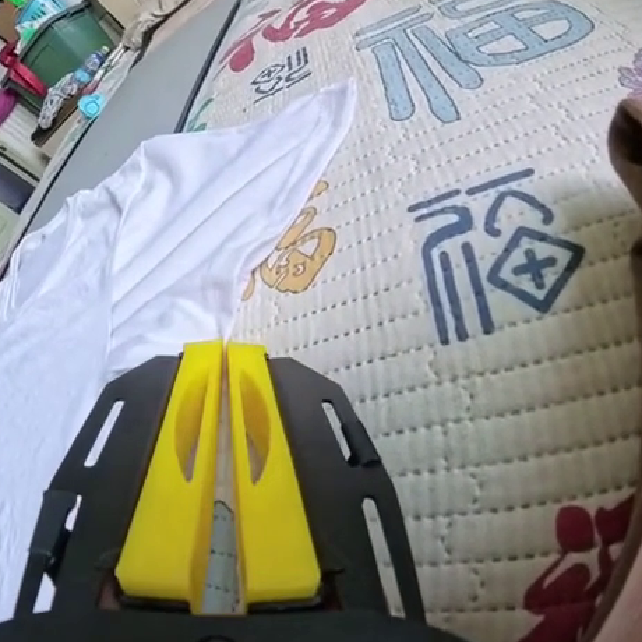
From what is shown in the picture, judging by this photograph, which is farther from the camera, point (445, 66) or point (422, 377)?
point (445, 66)

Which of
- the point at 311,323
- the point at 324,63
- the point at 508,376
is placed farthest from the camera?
the point at 324,63

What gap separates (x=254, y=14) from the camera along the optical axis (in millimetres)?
504

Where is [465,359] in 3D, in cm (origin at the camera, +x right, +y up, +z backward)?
(5.0, -1.2, -13.3)

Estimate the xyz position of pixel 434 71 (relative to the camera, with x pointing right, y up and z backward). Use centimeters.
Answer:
(7.6, 14.9, -21.4)

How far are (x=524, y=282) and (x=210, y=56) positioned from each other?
546mm

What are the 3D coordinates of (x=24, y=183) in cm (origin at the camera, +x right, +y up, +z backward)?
(-213.6, 110.3, -227.8)

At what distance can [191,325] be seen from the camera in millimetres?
213

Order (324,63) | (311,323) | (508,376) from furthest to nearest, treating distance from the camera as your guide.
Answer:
1. (324,63)
2. (311,323)
3. (508,376)

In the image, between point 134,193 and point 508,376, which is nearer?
point 508,376

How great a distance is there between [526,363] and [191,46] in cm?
77.7

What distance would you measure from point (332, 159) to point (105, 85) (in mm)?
1469

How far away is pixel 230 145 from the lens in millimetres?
280

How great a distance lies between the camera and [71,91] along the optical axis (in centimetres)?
139.8

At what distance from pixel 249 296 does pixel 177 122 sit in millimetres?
303

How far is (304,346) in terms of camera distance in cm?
17.0

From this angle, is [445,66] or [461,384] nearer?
[461,384]

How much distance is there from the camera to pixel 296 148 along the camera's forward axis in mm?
235

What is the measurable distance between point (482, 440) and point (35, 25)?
2254mm

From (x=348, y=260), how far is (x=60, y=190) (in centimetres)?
68.9

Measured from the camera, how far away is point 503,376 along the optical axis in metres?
0.12

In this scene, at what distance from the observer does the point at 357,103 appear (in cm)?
23.3

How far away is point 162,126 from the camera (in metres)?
0.41
